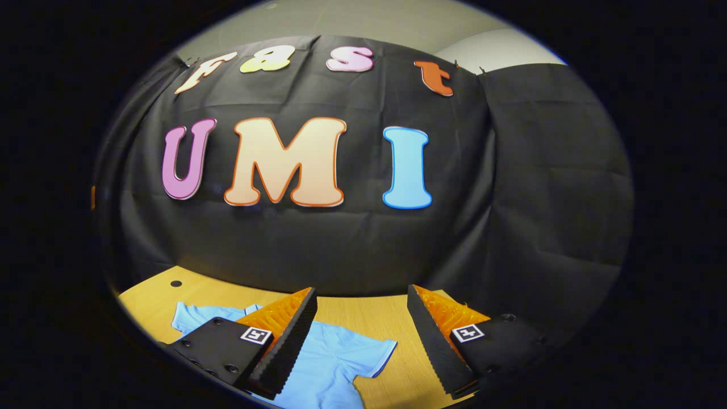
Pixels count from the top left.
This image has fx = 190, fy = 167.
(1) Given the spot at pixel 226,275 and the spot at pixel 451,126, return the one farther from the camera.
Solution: spot at pixel 451,126
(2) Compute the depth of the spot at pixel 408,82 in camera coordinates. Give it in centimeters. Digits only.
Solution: 58.7
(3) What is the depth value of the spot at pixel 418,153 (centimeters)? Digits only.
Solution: 56.3
